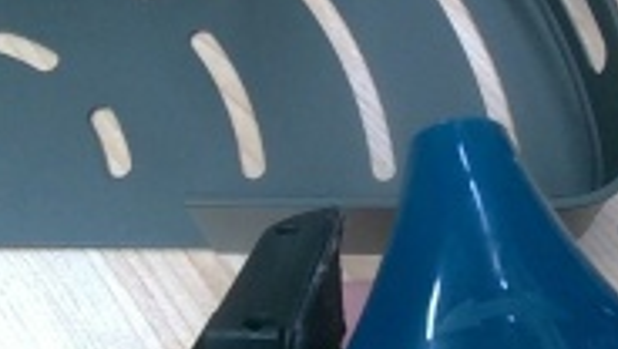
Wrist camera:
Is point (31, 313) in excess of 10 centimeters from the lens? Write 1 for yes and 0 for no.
1
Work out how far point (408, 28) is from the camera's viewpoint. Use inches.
Maybe 9.8 inches.
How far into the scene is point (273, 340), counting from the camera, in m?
Point (273, 340) sits about 0.074 meters away.
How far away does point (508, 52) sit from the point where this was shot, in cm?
The camera is 24.3 centimeters from point (508, 52).
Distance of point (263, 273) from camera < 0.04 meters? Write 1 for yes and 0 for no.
0
